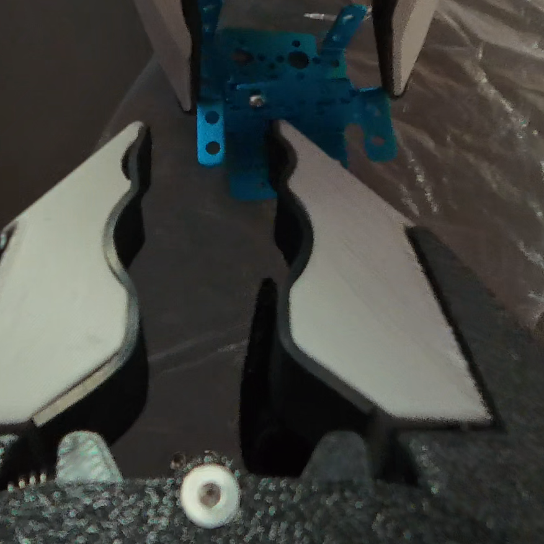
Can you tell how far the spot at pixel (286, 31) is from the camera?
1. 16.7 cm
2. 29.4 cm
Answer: 1. 16.7 cm
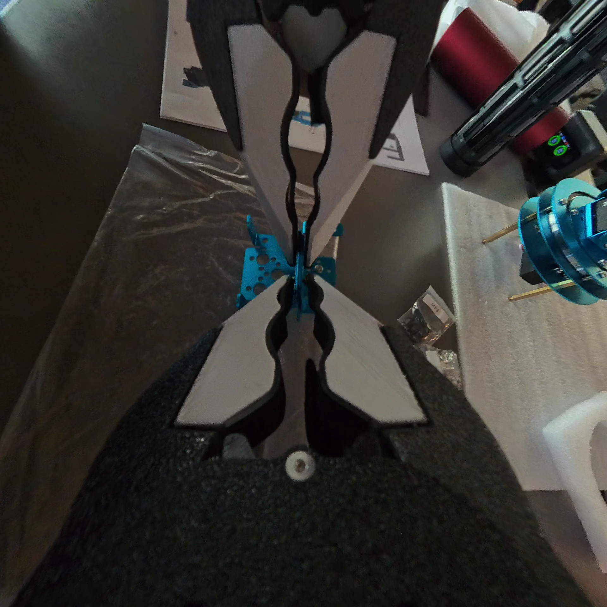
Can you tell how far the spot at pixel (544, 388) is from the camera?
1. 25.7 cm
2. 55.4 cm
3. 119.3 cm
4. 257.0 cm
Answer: 1. 25.7 cm
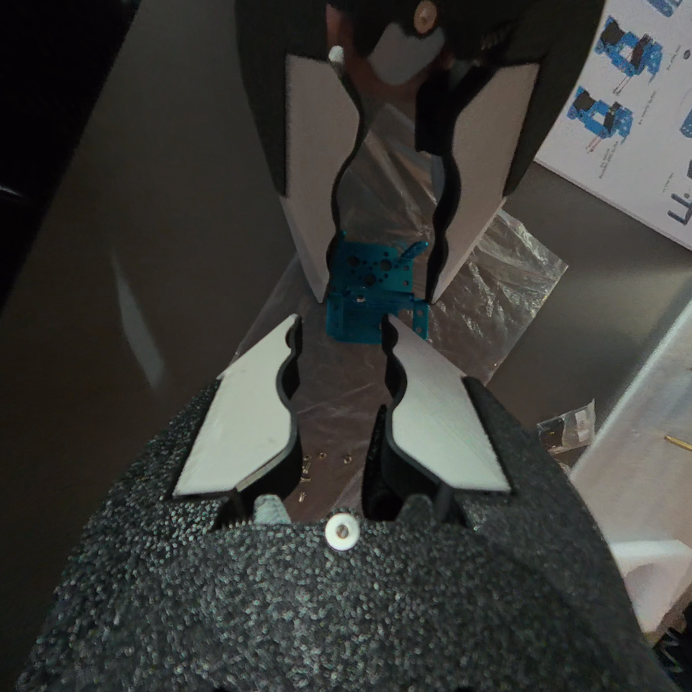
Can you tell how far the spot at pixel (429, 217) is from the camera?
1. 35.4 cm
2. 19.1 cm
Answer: 2. 19.1 cm
